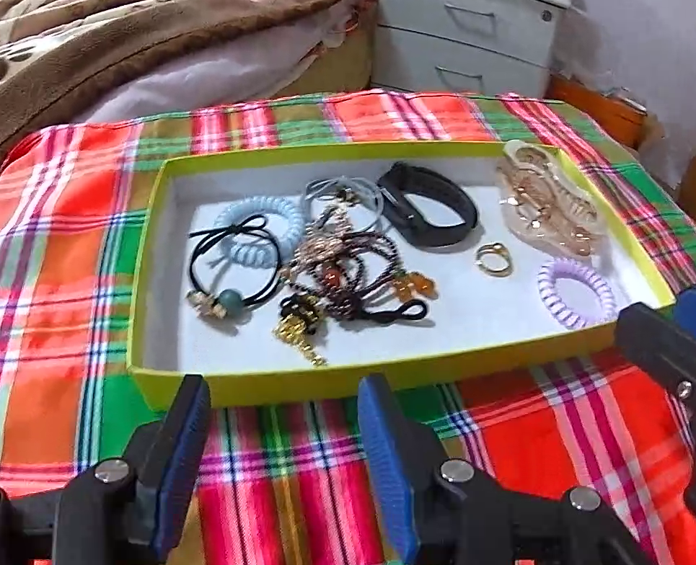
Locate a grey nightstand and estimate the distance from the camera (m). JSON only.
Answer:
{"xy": [466, 29], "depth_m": 0.778}

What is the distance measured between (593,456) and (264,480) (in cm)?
15.2

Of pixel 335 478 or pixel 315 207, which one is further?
pixel 315 207

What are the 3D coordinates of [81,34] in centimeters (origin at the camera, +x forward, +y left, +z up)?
(42.3, 32.6, 31.8)

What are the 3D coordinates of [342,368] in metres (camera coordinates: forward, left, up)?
(0.163, 0.002, -0.032)

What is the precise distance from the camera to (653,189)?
33.3cm

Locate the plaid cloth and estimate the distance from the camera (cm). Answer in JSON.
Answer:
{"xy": [289, 555], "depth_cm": 14.3}

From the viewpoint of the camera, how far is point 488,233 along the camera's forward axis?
10.57 inches

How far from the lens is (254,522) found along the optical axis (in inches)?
5.88

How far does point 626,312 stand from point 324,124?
10.69 inches

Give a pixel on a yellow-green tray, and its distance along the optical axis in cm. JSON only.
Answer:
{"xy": [288, 390], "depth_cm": 17.1}

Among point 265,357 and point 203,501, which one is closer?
point 203,501

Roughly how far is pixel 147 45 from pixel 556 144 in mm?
492

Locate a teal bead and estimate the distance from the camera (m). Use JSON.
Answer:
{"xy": [230, 302], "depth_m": 0.203}

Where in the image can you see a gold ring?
(495, 259)

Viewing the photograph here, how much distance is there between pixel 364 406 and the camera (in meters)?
0.11

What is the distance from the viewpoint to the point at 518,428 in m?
0.18

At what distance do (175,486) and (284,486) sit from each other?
0.09 m

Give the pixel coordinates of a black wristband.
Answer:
(430,212)

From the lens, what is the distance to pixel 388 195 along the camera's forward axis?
0.26m

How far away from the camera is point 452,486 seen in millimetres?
77

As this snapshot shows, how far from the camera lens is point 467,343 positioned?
0.701ft

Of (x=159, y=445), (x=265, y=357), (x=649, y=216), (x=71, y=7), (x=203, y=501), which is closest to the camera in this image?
(x=159, y=445)
